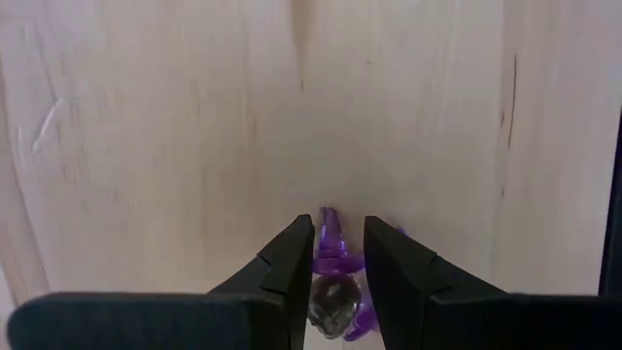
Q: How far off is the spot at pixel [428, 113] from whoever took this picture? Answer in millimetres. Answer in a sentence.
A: The range from the camera to the spot at pixel [428, 113] is 112 millimetres.
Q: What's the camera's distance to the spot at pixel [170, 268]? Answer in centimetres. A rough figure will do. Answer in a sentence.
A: In this image, the depth of the spot at pixel [170, 268] is roughly 11 centimetres.
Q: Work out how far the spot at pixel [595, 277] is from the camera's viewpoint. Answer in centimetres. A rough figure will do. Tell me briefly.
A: The spot at pixel [595, 277] sits 13 centimetres from the camera.
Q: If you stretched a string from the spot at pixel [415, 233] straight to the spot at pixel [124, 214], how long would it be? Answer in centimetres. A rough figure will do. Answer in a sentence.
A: Taking depth into account, the spot at pixel [415, 233] and the spot at pixel [124, 214] are 10 centimetres apart.
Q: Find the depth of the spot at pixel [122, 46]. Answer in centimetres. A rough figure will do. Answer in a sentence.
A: The estimated depth of the spot at pixel [122, 46] from the camera is 10 centimetres.
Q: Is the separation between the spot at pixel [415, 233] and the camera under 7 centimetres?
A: No
